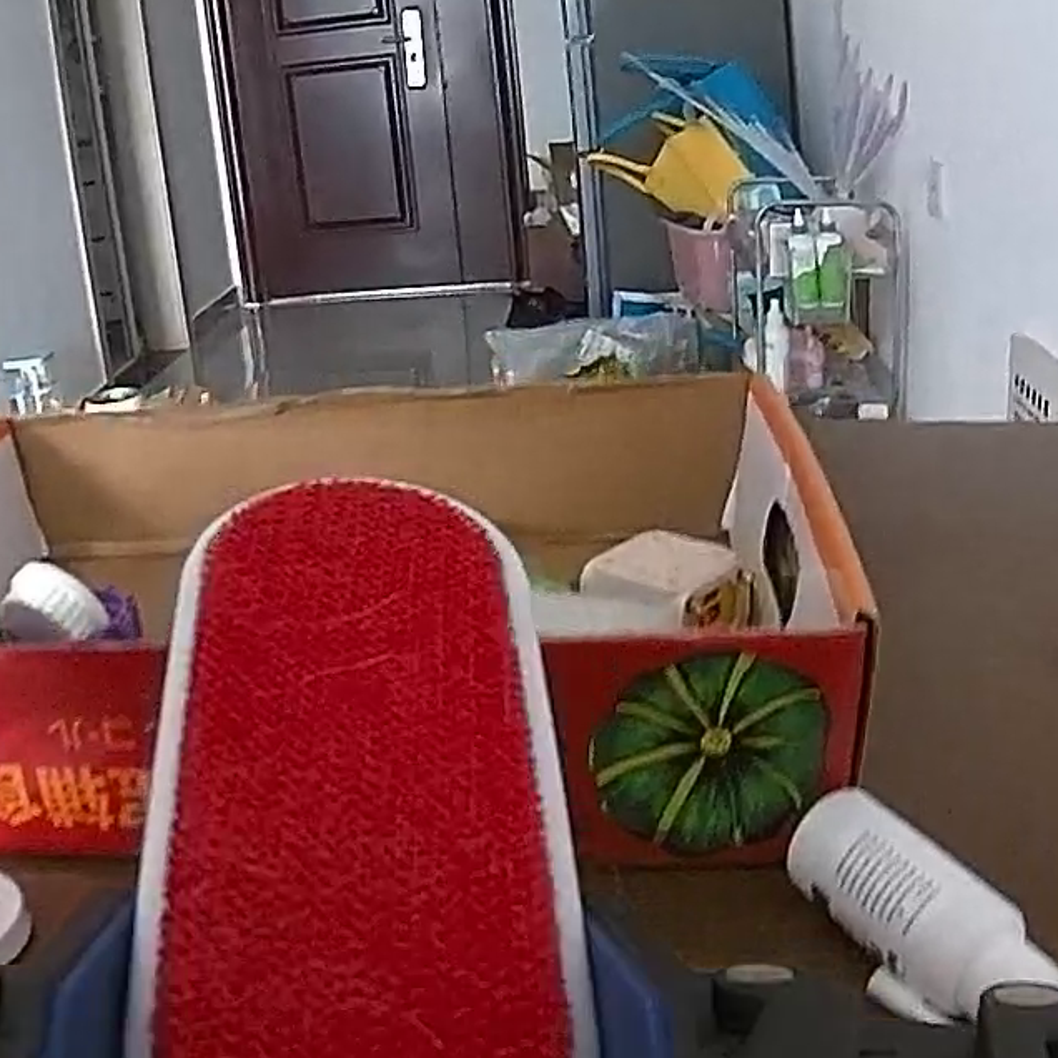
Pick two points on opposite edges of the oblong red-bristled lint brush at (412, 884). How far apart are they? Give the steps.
True size ~ 4.9 cm
Edges: (141, 859), (583, 900)
Size in pixels = sqrt((583 - 141)**2 + (900 - 859)**2) = 444 px
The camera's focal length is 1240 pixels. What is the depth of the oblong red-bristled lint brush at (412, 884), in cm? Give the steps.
Depth = focal length * true size / size in pixels = 1240 * 4.9 / 444 = 13.7 cm
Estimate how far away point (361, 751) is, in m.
0.146
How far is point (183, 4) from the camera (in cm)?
428.2
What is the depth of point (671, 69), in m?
2.565
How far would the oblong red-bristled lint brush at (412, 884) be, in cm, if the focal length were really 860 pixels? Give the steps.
Depth = focal length * true size / size in pixels = 860 * 4.9 / 444 = 9.5 cm
